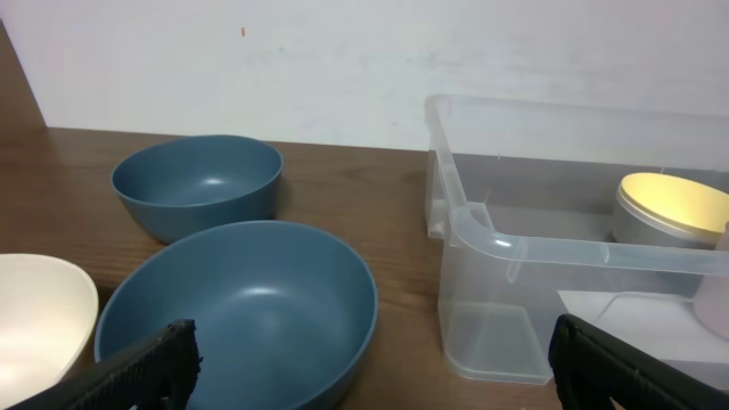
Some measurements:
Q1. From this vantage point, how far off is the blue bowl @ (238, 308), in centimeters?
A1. 30.7cm

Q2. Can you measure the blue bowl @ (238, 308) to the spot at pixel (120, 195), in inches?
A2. 5.9in

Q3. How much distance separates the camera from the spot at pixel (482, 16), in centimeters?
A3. 50.3cm

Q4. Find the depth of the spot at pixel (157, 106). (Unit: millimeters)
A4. 590mm

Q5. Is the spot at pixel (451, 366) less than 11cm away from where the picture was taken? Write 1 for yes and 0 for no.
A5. 0

